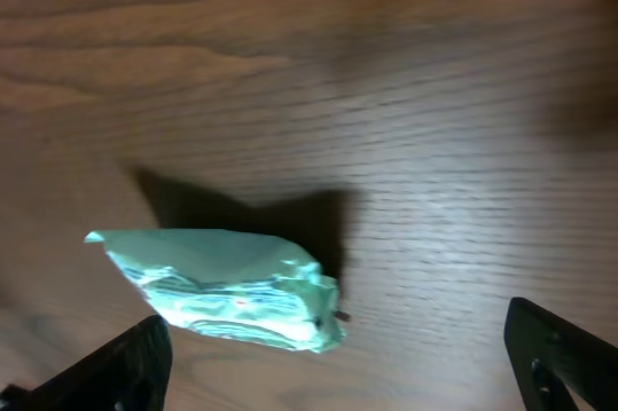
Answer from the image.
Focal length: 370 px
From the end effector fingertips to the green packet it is 67 mm.
